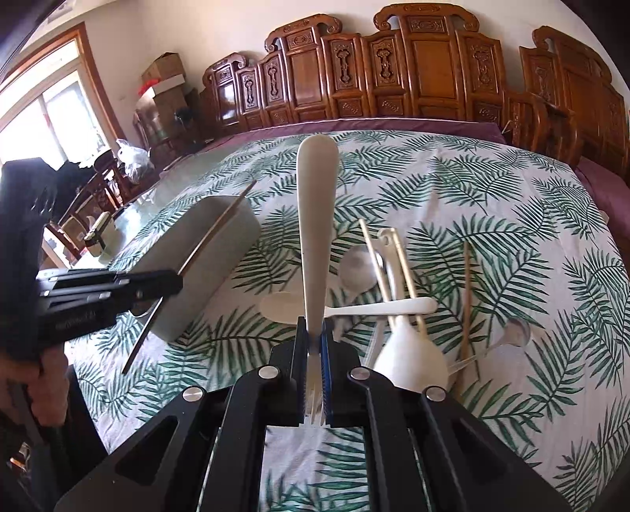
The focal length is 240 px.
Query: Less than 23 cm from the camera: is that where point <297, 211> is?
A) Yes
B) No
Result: B)
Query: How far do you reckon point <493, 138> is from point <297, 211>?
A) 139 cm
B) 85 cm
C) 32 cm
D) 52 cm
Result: B)
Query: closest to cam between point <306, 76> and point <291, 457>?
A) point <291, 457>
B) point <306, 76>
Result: A)
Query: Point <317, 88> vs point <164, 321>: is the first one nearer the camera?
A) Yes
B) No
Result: B)
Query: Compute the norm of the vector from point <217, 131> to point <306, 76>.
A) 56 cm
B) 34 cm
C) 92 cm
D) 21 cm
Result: C)
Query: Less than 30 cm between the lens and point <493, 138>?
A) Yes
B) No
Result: B)
